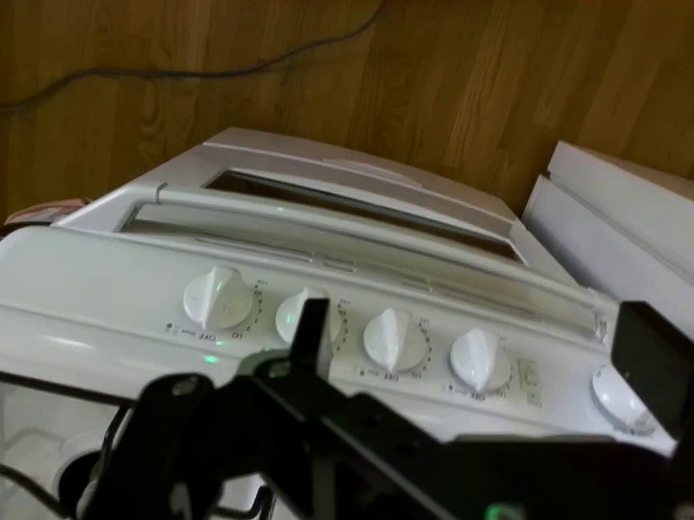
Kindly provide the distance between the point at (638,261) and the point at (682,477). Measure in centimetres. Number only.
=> 76.2
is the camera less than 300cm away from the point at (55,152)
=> Yep.
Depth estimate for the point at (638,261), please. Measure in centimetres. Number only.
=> 74.1
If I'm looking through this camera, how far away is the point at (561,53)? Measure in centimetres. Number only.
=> 103.2
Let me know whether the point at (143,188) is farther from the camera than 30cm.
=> Yep.
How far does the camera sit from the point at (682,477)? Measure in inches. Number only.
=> 2.9
